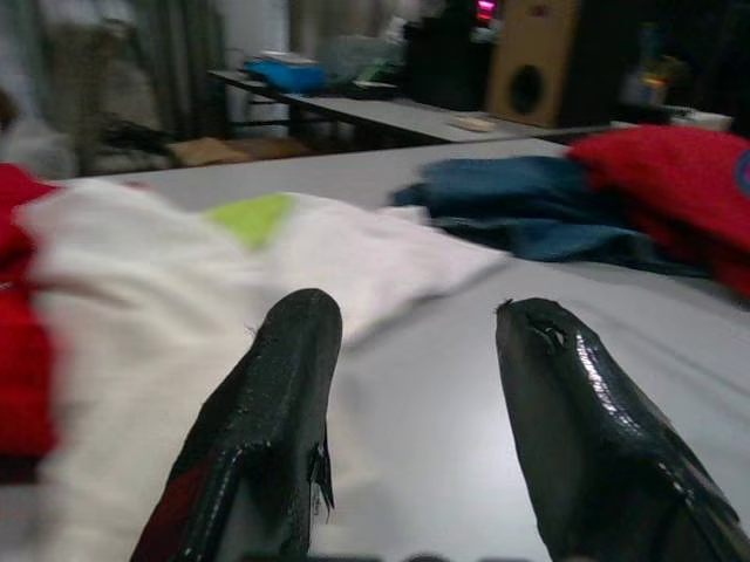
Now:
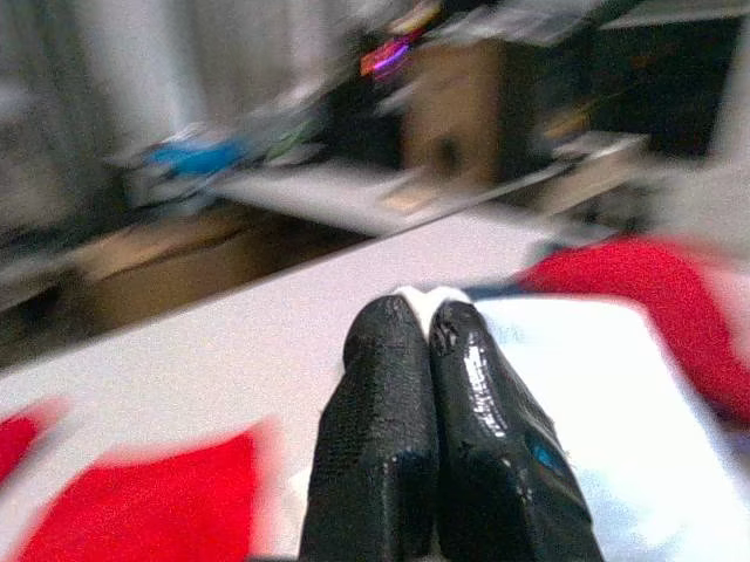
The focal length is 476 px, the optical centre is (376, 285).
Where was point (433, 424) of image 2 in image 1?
on the gripper
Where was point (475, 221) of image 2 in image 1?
[532, 139]
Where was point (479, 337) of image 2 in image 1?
on the gripper
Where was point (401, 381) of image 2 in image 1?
on the gripper
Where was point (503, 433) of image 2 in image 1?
on the gripper
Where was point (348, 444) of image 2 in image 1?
on the gripper
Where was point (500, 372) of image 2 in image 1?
on the gripper
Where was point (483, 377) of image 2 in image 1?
on the gripper
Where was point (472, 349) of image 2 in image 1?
on the gripper
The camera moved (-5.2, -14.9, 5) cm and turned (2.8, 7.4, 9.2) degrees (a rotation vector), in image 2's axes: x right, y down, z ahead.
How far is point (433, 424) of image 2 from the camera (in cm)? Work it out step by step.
Same point in image 1: it moves with the camera, so can't triangulate
Depth ~ 6.2 cm
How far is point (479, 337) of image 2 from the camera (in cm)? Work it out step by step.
Same point in image 1: it moves with the camera, so can't triangulate
Depth ~ 7.4 cm
